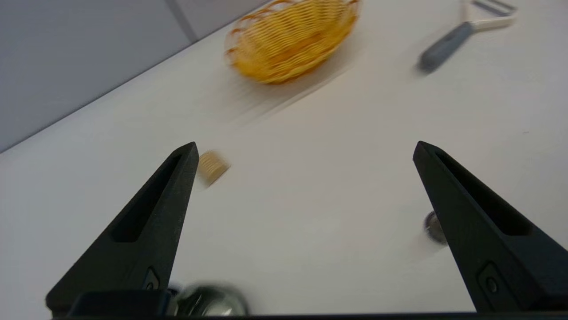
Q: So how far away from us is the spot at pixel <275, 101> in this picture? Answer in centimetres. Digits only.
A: 38.3
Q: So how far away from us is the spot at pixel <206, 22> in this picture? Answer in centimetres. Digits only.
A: 43.9
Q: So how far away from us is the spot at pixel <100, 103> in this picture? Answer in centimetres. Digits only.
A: 43.5
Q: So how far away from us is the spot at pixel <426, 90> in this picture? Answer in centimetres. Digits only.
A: 35.3
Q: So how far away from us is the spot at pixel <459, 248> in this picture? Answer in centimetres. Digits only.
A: 9.0
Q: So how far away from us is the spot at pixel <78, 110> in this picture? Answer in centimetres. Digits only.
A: 43.7
